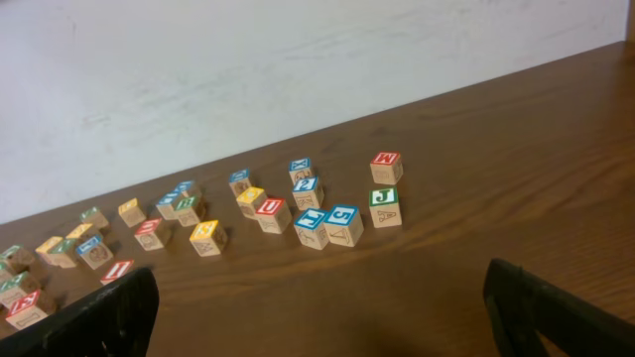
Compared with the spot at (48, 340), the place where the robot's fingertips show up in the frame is higher.
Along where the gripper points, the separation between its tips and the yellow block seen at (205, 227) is 10 in.
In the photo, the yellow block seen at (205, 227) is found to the left of the gripper.
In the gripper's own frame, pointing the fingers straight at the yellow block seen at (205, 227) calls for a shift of 5 in left and 6 in down.
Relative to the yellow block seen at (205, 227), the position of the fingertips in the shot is lower.
